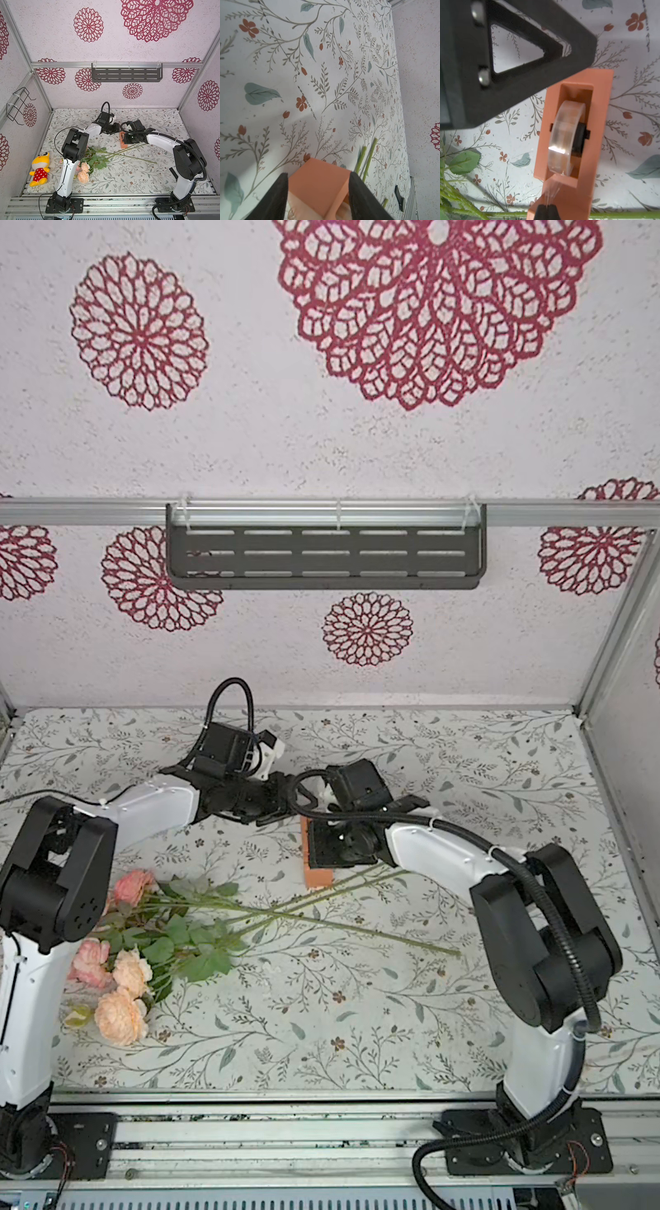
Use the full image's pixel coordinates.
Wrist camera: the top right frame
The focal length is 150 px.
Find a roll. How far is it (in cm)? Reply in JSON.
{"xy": [564, 136], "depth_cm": 9.3}
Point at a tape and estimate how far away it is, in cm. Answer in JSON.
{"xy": [551, 190], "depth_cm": 12.9}
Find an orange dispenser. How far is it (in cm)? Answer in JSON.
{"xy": [599, 127], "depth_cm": 9.4}
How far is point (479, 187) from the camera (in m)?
0.208
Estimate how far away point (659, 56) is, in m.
0.131
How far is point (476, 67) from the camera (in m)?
0.054
